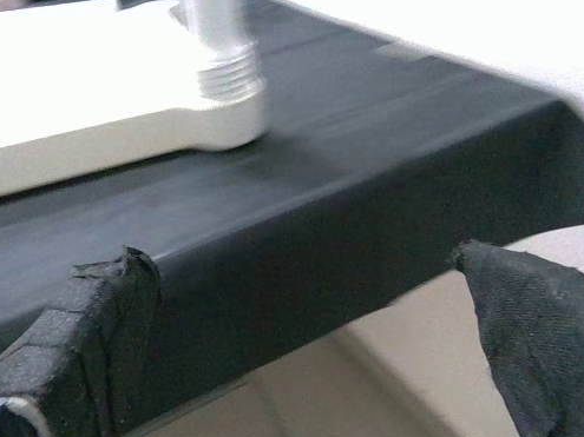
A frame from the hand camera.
Query: Depth to pixel [105, 161], please.
[1] 38 cm [2] 26 cm
Result: 1
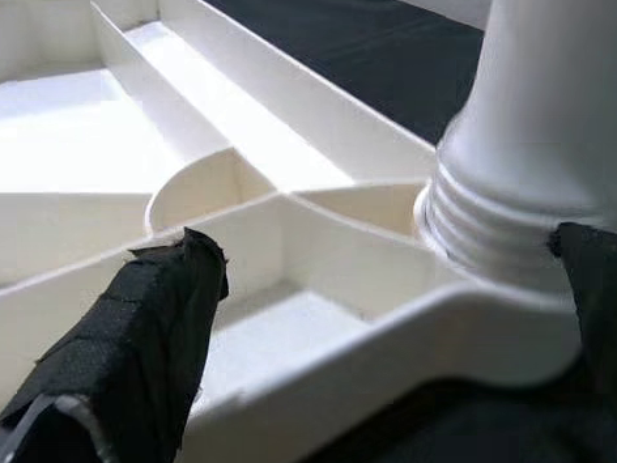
Query: Depth to pixel [73, 63], please.
[1] 18 cm [2] 36 cm
Result: 2
